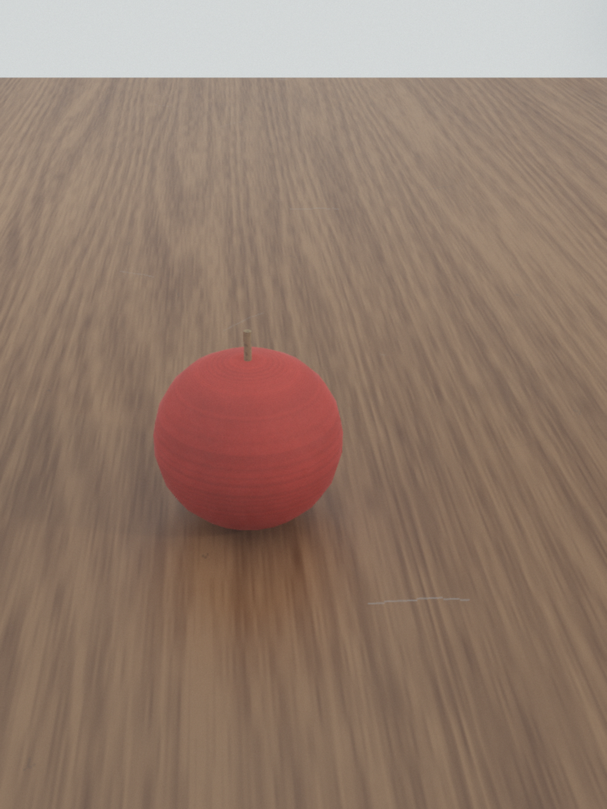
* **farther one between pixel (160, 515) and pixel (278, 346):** Pixel (278, 346).
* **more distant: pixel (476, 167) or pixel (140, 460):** Pixel (476, 167).
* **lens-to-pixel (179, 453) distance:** 0.329 meters.
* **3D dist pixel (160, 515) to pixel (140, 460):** 0.037 meters.
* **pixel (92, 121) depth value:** 0.833 meters.
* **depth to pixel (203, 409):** 0.325 meters.
